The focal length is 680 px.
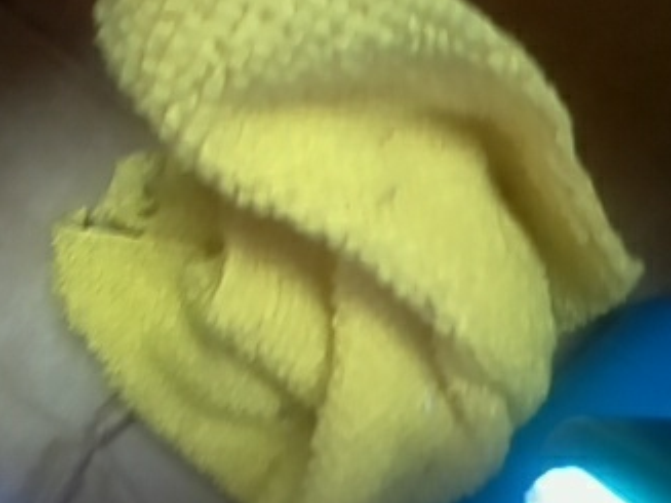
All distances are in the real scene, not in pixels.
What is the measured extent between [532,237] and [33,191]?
0.308 feet

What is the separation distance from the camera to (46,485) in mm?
122

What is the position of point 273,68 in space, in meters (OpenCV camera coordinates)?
(-0.006, -0.018, 0.068)

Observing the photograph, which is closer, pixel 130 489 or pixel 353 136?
pixel 353 136

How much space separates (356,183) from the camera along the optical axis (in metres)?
0.080

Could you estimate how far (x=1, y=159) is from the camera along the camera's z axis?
0.130 meters

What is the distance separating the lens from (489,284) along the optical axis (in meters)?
0.092

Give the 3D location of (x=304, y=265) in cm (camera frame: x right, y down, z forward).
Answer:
(-0.4, 0.2, 9.6)

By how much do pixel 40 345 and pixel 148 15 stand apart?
3.34 inches

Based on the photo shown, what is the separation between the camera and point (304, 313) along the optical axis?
98mm

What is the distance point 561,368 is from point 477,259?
4.1cm

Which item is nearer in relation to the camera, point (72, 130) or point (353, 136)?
point (353, 136)

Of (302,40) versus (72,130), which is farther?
(72,130)

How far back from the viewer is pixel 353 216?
8.0cm

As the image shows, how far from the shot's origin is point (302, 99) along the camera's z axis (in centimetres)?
7.3

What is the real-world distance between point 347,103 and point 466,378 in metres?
0.043

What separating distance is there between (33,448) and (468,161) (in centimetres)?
9.5

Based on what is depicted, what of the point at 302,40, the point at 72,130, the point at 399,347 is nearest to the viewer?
the point at 302,40

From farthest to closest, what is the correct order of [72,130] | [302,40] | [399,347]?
[72,130] → [399,347] → [302,40]

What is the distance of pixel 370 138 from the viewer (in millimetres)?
81

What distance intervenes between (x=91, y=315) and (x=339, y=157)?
0.060m

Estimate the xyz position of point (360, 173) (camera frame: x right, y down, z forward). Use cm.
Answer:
(0.3, -0.9, 8.0)

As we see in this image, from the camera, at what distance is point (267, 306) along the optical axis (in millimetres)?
97
